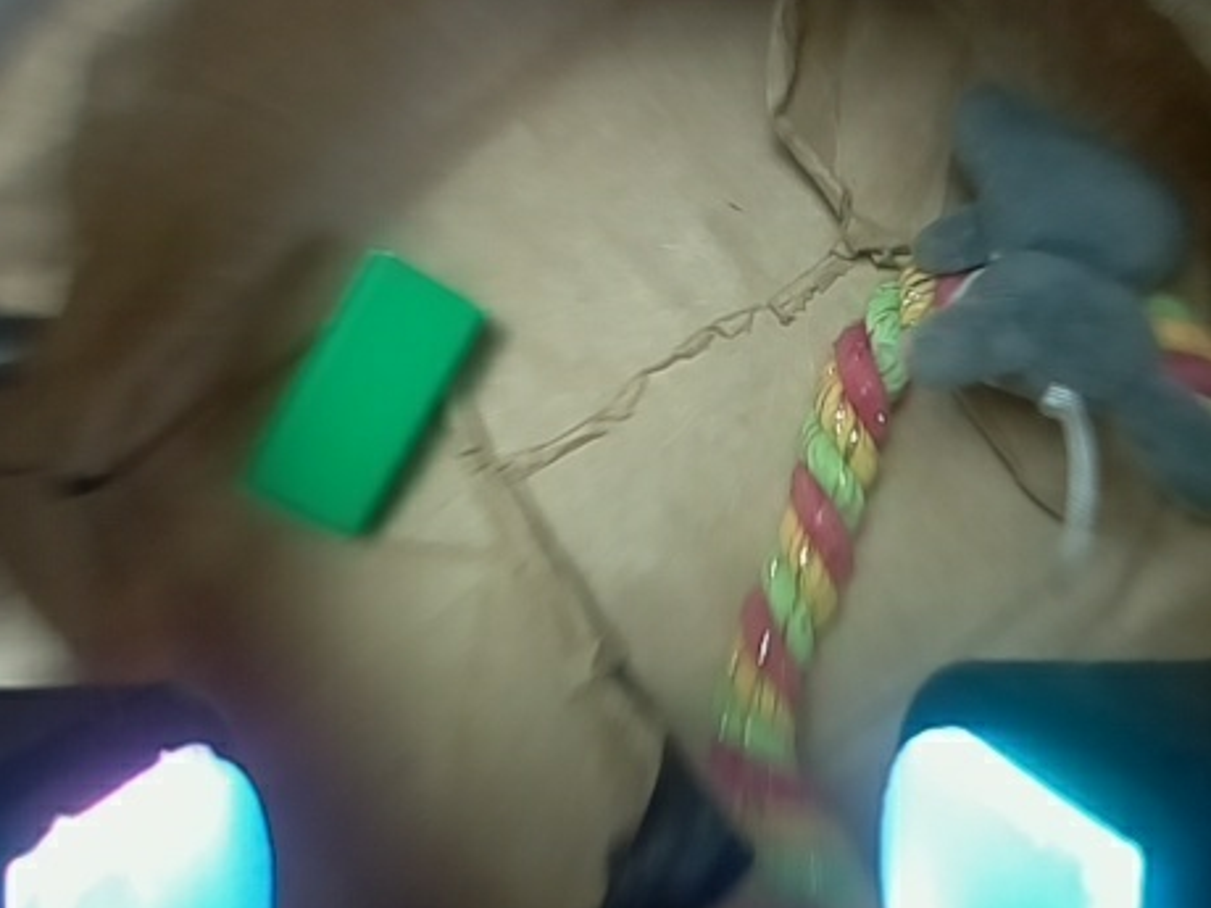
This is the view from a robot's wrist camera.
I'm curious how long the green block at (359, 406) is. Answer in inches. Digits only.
2.4

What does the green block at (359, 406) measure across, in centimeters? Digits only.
3.0

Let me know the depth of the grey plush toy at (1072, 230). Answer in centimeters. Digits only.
15.6

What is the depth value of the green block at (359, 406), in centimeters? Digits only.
19.1

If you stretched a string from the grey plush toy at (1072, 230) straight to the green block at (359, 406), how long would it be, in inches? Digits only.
5.8

